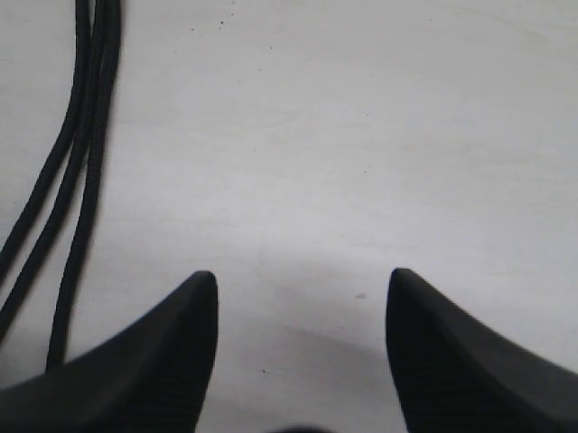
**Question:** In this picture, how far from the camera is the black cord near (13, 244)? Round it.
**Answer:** Maybe 0.22 m.

